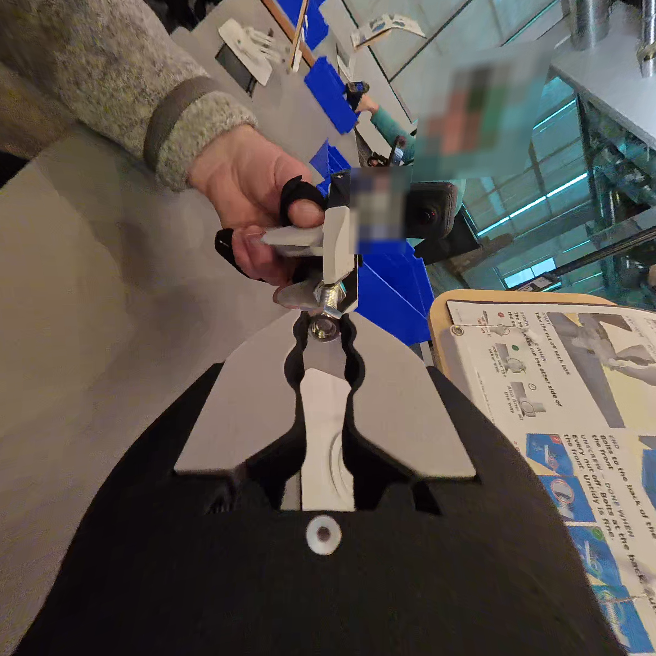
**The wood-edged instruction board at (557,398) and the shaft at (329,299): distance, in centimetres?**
25.0 cm.

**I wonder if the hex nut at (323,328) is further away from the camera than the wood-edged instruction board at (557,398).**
No.

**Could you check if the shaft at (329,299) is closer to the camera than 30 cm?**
Yes.

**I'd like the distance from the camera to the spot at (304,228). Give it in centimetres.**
18.7 cm.

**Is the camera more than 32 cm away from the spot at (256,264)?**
No.

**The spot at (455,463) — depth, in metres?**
0.066 m.

